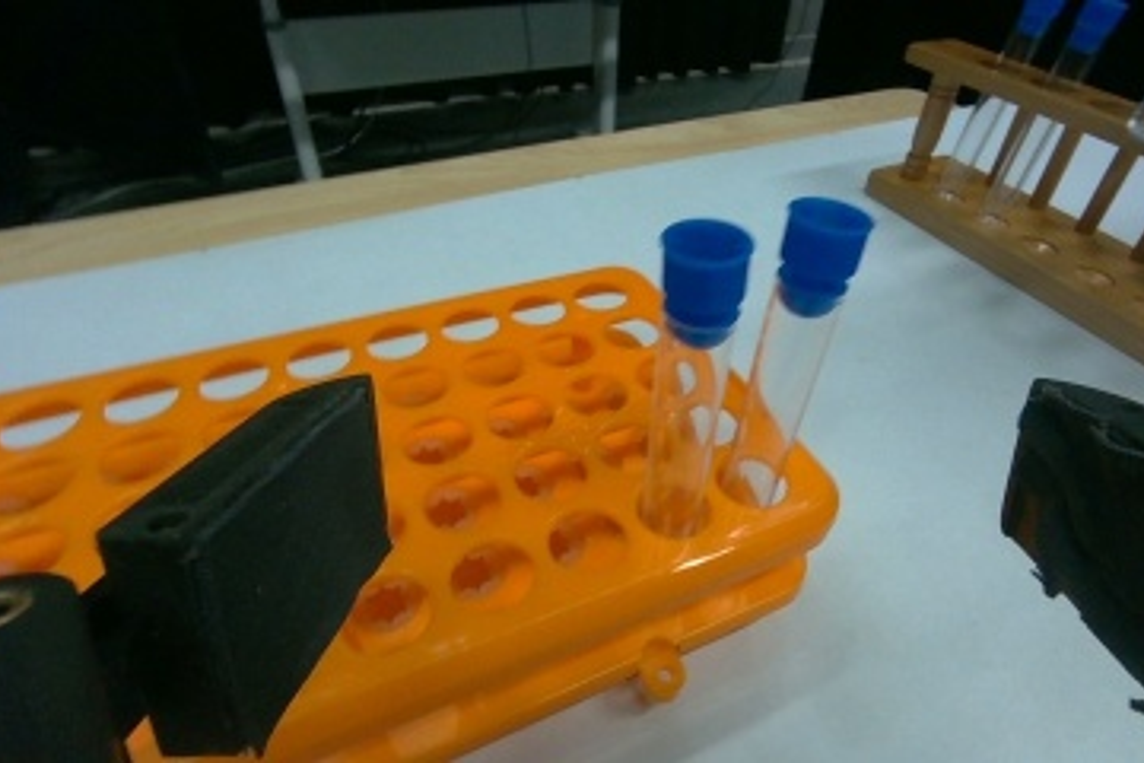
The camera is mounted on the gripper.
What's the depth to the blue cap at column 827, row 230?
12.6 centimeters

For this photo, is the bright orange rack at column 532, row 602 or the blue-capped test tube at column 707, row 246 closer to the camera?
the blue-capped test tube

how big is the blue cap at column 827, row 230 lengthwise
2.2 centimeters

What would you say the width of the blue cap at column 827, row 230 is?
1.4 centimeters

